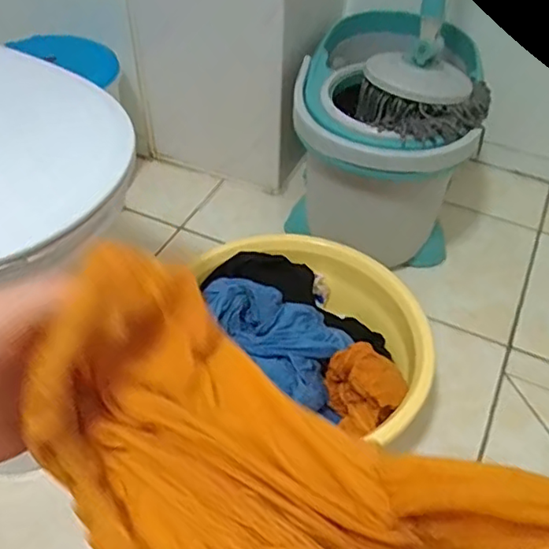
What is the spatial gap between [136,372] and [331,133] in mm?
689

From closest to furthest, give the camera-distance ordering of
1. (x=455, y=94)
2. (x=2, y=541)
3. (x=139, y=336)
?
1. (x=139, y=336)
2. (x=2, y=541)
3. (x=455, y=94)

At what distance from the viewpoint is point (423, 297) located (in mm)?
1046

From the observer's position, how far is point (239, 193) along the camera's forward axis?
1.251 metres

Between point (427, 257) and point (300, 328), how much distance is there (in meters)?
0.362

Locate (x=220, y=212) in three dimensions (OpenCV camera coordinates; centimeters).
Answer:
(-11.0, -12.6, 123.5)

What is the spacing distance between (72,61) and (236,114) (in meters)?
0.316

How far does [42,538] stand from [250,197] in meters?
0.728

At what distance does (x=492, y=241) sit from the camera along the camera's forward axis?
1.164 meters

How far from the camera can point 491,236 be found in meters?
1.171

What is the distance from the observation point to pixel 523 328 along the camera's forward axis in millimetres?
1042

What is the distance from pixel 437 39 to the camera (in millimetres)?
890

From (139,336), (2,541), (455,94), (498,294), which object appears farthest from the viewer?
(498,294)

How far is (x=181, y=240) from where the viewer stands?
1.154 m

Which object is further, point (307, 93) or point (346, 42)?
point (346, 42)

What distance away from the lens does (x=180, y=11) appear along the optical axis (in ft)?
3.691

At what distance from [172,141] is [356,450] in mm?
1111

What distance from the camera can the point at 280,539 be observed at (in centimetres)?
27.1

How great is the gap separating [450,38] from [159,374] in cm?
100.7

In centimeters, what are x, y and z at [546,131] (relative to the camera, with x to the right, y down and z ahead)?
(60.8, -31.9, 136.1)

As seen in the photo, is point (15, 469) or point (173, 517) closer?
point (173, 517)

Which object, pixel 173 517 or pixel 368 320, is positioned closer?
pixel 173 517

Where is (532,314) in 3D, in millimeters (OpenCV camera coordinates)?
(451, 70, 1067)
